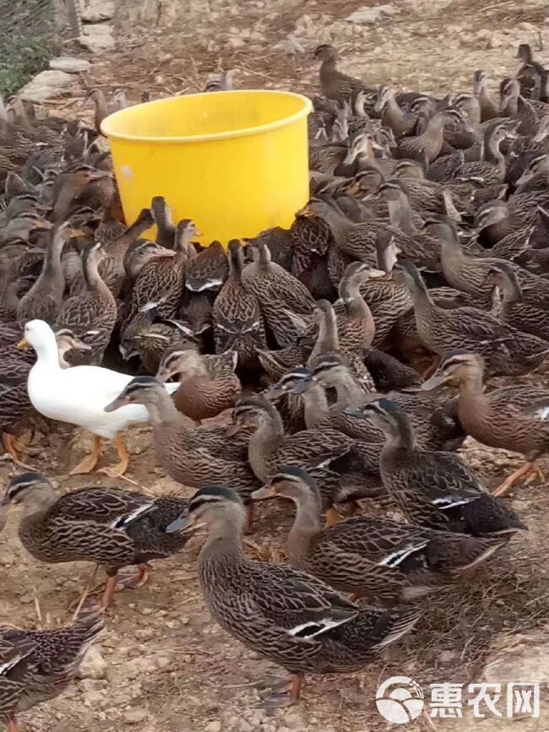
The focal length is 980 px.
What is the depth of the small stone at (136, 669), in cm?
425.0
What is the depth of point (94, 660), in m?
4.242
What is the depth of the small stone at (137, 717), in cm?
402.7
